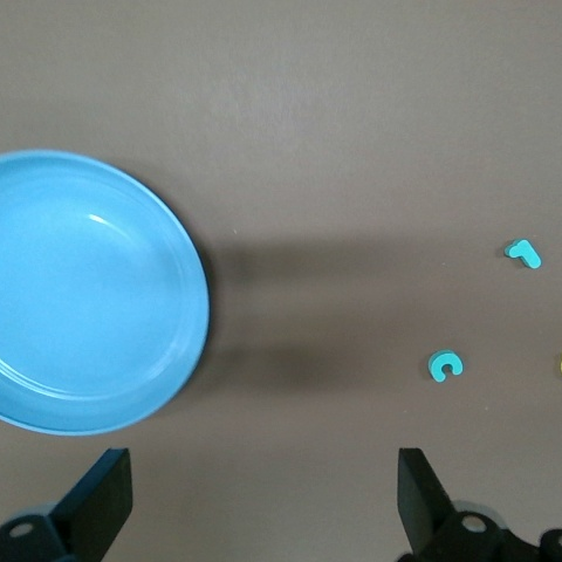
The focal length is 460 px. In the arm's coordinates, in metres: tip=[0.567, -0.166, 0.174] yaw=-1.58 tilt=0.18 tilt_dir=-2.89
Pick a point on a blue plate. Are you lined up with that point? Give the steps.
Blue plate: pixel (62, 303)
Going straight down, the gripper lands at: (268, 307)
Gap right in the picture ~ -0.147 m
Gap up in the picture ~ 0.011 m
Picture right, in the arm's axes = (cos(yaw), sin(yaw)) = (cos(-1.58), sin(-1.58)) = (-0.009, -1.000)
Picture up, in the arm's axes = (-sin(yaw), cos(yaw)) = (1.000, -0.009)
Move = gap right * picture right + gap up * picture up = -0.147 * (-0.009, -1.000) + 0.011 * (1.000, -0.009) = (0.012, 0.147) m
Target = tip + move = (0.567, -0.166) + (0.012, 0.147) = (0.579, -0.019) m
Length of the move = sqrt(0.012**2 + 0.147**2) = 0.147 m
Lined up (within 0.02 m)? 0.147 >= 0.02, so no
